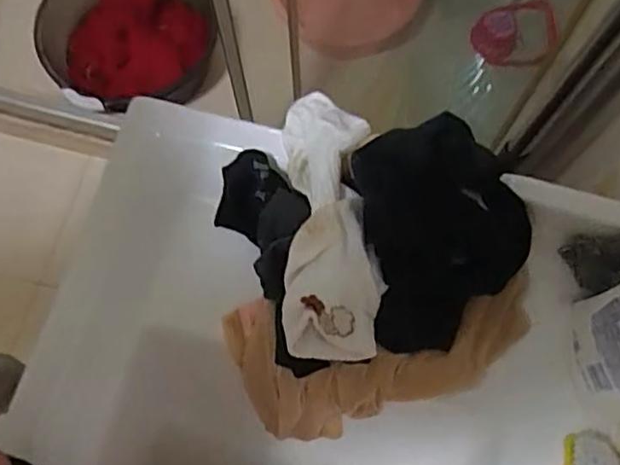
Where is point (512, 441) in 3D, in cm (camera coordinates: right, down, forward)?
(15.3, 15.8, 47.6)

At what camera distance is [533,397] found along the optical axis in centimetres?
47.7

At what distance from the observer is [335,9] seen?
1.419 metres

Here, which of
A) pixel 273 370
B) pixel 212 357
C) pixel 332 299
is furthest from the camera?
pixel 212 357

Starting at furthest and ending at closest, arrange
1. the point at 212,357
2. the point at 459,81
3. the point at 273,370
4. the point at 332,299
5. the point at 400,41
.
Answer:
the point at 400,41 → the point at 459,81 → the point at 212,357 → the point at 273,370 → the point at 332,299

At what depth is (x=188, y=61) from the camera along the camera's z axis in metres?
1.443

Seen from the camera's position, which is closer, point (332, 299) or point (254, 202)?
point (332, 299)

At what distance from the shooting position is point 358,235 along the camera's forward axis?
0.430 m

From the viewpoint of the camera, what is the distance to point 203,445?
0.546m

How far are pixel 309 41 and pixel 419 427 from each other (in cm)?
110.0

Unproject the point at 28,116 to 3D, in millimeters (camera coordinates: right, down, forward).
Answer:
(-602, -248, 1377)

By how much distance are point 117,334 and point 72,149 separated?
1.008m

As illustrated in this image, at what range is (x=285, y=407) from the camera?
1.614 ft

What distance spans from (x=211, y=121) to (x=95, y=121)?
88.4 centimetres

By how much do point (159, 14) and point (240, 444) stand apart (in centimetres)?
110.5

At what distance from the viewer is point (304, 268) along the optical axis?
431 millimetres

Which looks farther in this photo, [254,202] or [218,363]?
[218,363]

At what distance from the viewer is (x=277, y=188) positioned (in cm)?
46.1

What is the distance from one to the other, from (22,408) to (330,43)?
1100 millimetres

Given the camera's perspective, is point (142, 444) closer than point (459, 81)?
Yes

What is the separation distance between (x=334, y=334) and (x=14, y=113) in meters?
1.198

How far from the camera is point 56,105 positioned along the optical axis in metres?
1.318

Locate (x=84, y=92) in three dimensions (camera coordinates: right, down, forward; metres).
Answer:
(-0.470, -0.291, 1.334)
